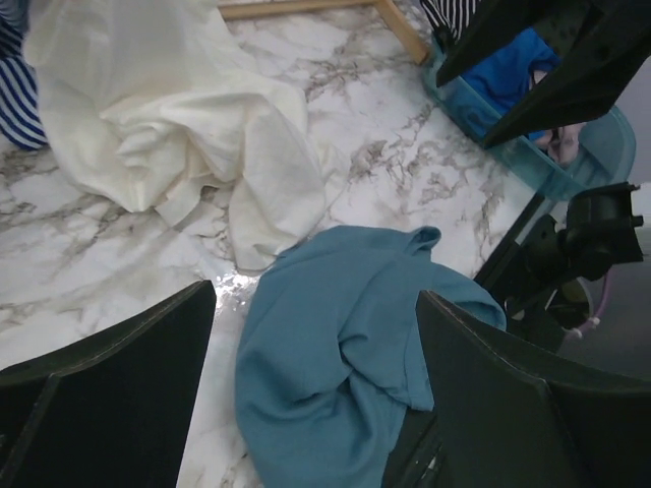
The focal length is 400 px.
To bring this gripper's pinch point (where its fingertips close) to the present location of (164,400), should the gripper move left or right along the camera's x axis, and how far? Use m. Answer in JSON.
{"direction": "left", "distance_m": 0.038}

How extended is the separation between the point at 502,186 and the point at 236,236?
0.41 meters

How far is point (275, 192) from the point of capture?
38.6 centimetres

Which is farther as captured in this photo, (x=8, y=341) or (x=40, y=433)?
(x=8, y=341)

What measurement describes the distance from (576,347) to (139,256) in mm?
533

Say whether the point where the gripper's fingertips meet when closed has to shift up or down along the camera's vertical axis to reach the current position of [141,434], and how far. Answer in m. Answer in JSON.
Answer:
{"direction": "down", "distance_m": 0.026}

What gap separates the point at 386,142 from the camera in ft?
1.76

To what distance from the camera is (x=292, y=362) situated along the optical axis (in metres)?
0.32

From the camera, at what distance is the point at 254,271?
15.61 inches

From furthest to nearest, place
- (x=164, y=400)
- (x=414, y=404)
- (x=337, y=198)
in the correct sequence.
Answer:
(x=337, y=198), (x=414, y=404), (x=164, y=400)

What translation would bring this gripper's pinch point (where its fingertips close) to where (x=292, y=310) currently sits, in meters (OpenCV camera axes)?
(-0.024, 0.033, 0.188)

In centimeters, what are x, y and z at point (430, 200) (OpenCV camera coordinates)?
(13.5, -6.3, 52.5)

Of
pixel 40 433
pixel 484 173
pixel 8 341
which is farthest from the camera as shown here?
pixel 484 173

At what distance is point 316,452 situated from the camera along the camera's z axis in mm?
317

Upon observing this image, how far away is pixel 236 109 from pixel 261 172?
0.198ft

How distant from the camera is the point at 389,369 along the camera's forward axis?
0.38 m

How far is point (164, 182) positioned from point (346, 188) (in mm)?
210

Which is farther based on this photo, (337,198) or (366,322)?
(337,198)

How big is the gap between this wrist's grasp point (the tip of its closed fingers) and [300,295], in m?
0.20

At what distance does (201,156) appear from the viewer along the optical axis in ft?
1.18

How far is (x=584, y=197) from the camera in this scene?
0.45 meters

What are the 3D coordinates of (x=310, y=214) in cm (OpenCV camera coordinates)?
(-1.8, -3.5, 40.5)

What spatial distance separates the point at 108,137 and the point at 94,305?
0.15m

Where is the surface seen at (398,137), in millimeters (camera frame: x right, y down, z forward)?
(97, -154, 550)

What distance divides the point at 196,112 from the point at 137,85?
0.05m

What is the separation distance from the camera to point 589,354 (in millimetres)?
519
